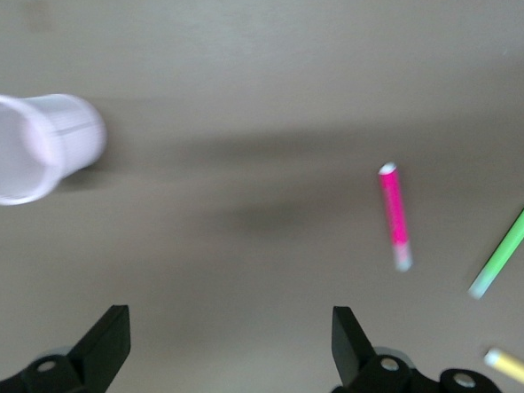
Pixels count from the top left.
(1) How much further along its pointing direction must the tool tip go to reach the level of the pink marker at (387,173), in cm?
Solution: 21.9
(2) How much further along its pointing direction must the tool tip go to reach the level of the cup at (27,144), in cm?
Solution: 18.0
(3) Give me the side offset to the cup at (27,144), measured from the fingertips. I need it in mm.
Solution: left 214
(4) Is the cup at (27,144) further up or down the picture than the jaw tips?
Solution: up
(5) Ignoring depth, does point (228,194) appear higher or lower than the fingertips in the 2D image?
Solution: higher
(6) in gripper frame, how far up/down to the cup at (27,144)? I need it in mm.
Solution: up 86
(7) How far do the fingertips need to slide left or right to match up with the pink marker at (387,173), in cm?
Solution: right 15.8
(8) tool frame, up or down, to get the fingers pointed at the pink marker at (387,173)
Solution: up
